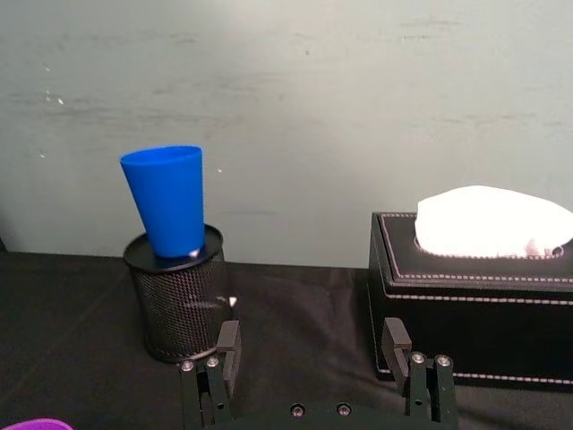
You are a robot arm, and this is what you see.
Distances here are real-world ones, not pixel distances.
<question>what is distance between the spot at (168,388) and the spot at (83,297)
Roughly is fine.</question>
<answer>approximately 7 in</answer>
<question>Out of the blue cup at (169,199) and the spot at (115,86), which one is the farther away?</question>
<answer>the spot at (115,86)</answer>
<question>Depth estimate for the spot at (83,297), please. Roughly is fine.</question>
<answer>approximately 16 in</answer>
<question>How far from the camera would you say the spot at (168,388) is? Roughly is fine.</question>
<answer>approximately 11 in</answer>
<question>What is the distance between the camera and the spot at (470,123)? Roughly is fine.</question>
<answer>approximately 23 in</answer>
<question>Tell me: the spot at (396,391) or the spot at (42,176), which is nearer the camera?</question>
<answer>the spot at (396,391)</answer>
